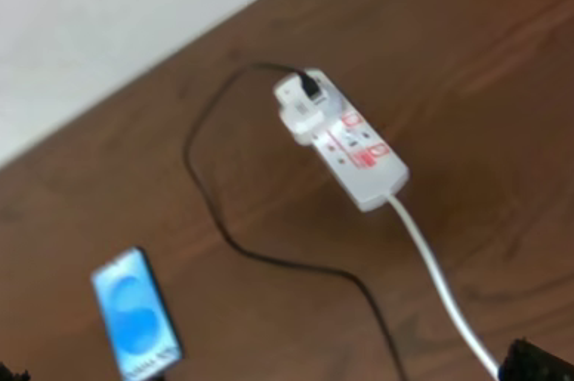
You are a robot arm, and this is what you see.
Would the white adapter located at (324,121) be narrow enough for fingers opened to 150 mm?

Yes

The phone stays put; if you carried the white adapter there, would you move it right or left across the image?

left

in the picture, is the white adapter down or up relative to the phone?

up

